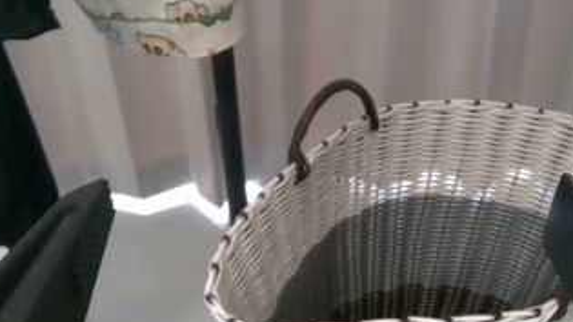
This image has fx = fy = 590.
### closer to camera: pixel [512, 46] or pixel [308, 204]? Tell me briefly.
I'd say pixel [308, 204].

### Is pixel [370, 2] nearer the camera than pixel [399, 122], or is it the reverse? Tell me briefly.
Pixel [399, 122] is nearer the lens.

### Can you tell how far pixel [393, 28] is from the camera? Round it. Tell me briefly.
That's 1.3 m.

